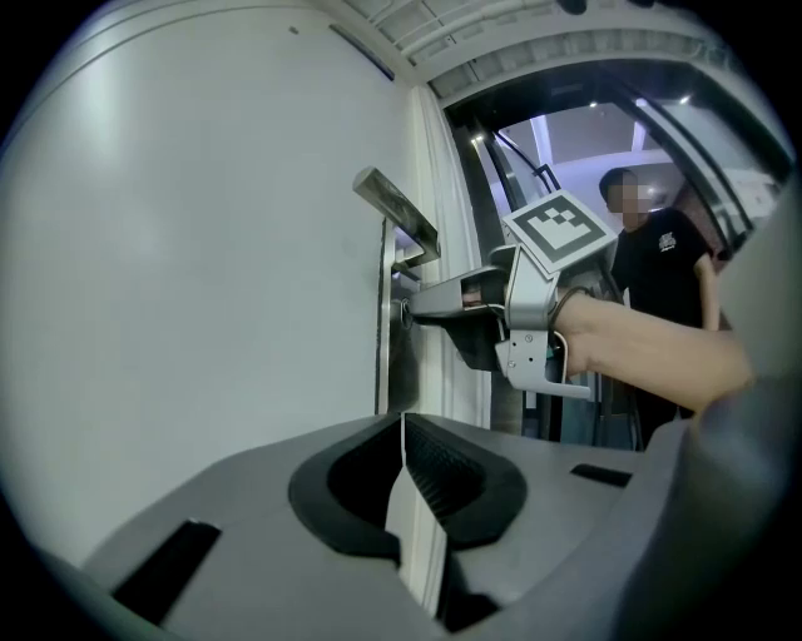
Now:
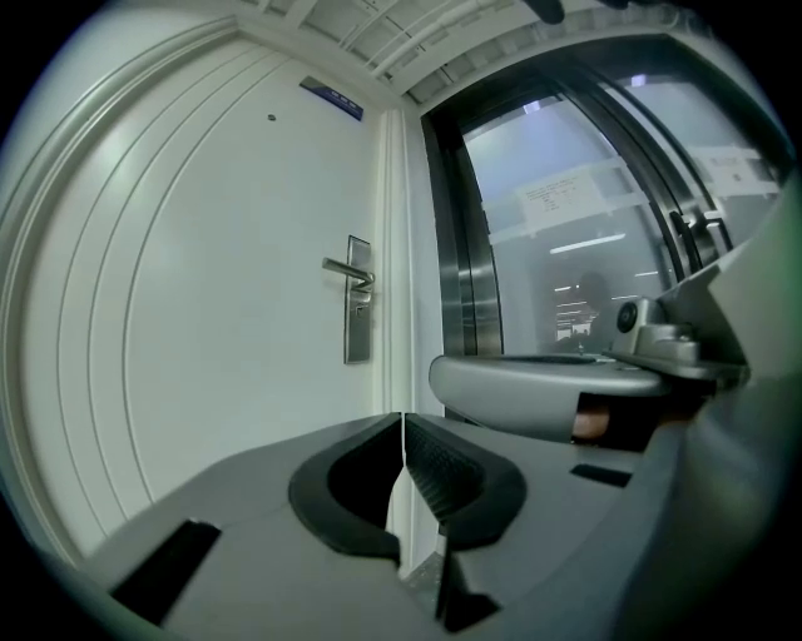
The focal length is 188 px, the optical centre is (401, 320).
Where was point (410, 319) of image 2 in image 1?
hidden
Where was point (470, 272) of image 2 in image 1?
hidden
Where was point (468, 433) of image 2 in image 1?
on the gripper
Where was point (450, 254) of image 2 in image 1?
hidden
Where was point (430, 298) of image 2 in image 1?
hidden
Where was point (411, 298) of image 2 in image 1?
hidden
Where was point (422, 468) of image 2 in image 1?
on the gripper
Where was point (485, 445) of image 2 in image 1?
on the gripper
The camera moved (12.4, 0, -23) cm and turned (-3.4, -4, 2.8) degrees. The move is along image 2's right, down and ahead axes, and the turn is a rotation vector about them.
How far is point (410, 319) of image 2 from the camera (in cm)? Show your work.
Match in image 1: hidden, so can't triangulate
Depth ≈ 52.9 cm
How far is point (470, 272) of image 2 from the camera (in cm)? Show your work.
Match in image 1: hidden, so can't triangulate
Depth ≈ 78.0 cm
